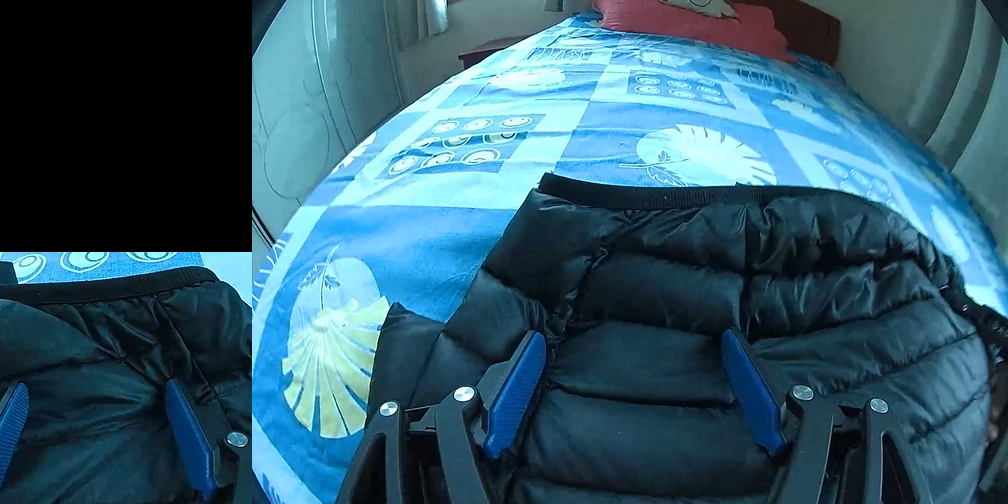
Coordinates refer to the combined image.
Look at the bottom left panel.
Tell me the distance between the spot at x=62, y=341 and the black quilted puffer jacket at x=79, y=369. 14 mm
How far into the scene is the black quilted puffer jacket at x=79, y=369, counting from the camera? 119 mm
Depth estimate for the spot at x=100, y=322, please. 123 mm
Measured from the camera, is the spot at x=177, y=297 farther than the spot at x=231, y=438? Write 1 for yes and 0 for no. 1
Checking: how far is the spot at x=58, y=399 from my camera right now? 119 mm
